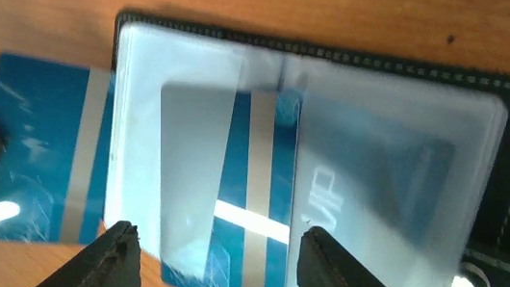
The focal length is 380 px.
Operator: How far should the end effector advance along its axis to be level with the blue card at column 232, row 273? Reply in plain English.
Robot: Along where the gripper points, the separation between its tips and the blue card at column 232, row 273 is 0.028 m.
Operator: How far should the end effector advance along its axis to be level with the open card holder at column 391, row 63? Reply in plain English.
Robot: Along where the gripper points, the separation between its tips and the open card holder at column 391, row 63 is 0.035 m.
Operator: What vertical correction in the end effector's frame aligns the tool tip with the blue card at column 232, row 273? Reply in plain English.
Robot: For the arm to point straight at the blue card at column 232, row 273, its up/down shift in the gripper's own frame is 0.047 m down.
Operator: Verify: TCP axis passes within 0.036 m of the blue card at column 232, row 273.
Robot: No
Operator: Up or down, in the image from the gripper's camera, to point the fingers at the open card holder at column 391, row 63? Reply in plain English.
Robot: From the wrist cam's viewpoint, getting the tool on the open card holder at column 391, row 63 means going up.
